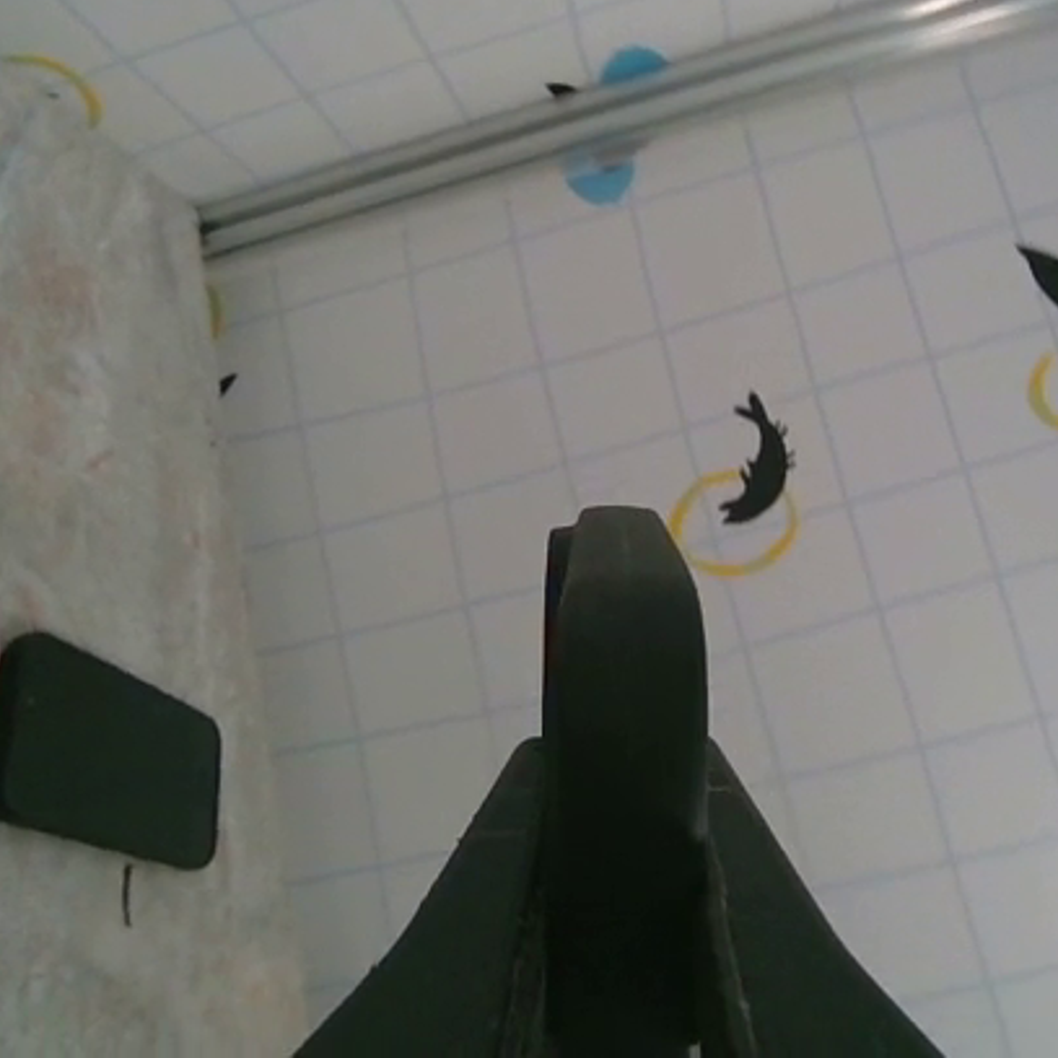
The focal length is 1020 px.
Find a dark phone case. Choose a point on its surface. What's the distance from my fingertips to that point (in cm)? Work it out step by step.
Where the fingertips would meet: at (615, 790), depth: about 9.6 cm
Dark phone case: at (94, 758), depth: about 42.1 cm
Forward = object depth - fingertip depth = 42.1 - 9.6 = 32.5 cm
Right of the fingertips: about -21.3 cm
Down from the fingertips: about 10.0 cm
Distance = sqrt(forward^2 + right^2 + down^2) = sqrt(32.5^2 + (-21.3)^2 + 10.0^2) = 40.1 cm
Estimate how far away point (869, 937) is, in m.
0.585
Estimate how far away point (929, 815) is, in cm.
59.3
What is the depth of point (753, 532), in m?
0.641
